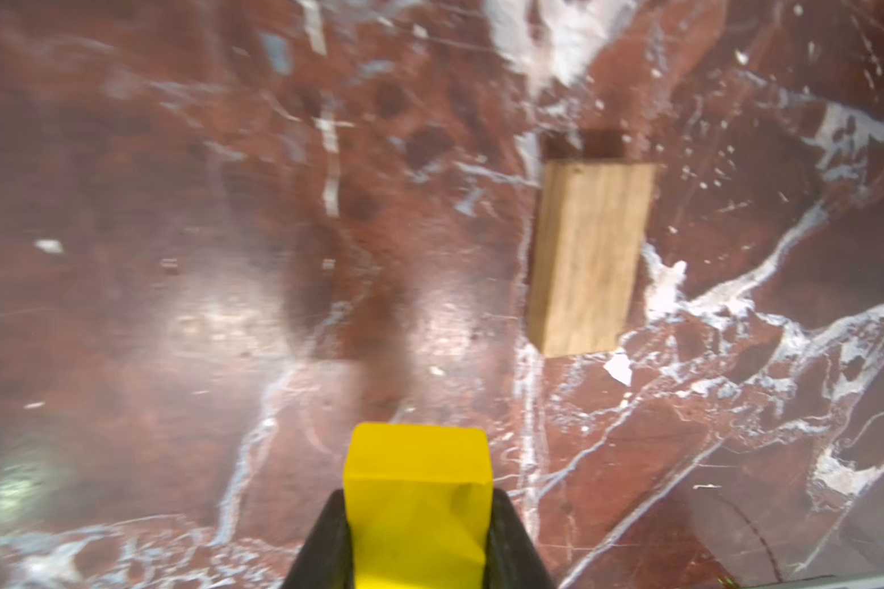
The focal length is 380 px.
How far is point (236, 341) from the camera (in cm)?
12.2
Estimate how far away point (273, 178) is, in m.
0.107
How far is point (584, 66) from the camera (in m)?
0.114
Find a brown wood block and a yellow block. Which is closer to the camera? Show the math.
Brown wood block: pixel (598, 197), depth ≈ 11.4 cm
Yellow block: pixel (417, 473), depth ≈ 7.7 cm
Depths: 7.7 < 11.4
Closer: yellow block
